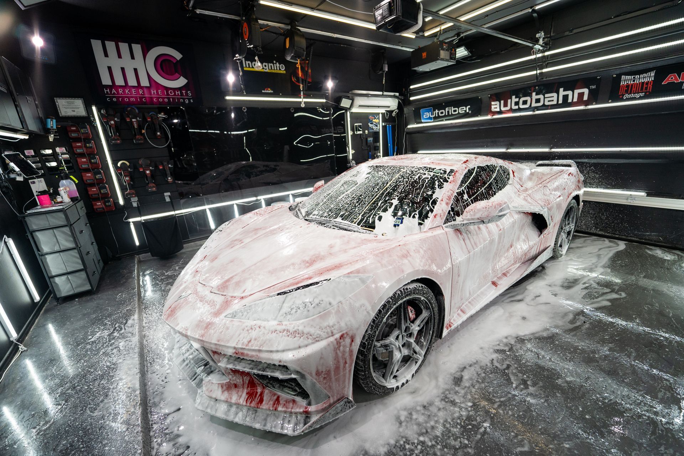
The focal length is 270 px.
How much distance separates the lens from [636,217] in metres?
3.57

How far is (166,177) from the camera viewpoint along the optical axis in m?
4.37

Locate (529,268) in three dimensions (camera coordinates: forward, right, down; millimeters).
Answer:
(2408, 1696, 366)

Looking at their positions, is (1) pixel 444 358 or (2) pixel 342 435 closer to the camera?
(2) pixel 342 435

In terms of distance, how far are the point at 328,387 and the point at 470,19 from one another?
5604 mm

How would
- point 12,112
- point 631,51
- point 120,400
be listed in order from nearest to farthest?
point 120,400
point 12,112
point 631,51

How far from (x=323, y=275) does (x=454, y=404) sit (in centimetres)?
104

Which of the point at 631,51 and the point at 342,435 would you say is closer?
the point at 342,435

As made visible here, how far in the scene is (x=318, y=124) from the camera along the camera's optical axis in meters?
5.94

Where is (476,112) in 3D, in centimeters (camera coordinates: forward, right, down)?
(548, 278, -238)

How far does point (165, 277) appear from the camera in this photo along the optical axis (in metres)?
3.29

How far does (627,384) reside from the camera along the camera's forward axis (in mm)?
1530

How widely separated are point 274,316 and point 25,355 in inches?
92.3

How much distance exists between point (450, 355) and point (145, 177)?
4847 mm

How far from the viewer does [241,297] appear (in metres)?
1.28

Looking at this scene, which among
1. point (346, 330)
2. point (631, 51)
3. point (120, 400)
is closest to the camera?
point (346, 330)

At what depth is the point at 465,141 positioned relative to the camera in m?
5.91

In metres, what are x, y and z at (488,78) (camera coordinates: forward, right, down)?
(5.32, 2.93, -2.99)

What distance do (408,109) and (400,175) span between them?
581cm

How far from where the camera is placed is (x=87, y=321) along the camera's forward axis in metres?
2.39

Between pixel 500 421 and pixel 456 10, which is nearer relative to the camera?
pixel 500 421

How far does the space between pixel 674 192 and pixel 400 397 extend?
4452 millimetres

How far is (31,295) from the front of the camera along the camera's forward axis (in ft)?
8.37
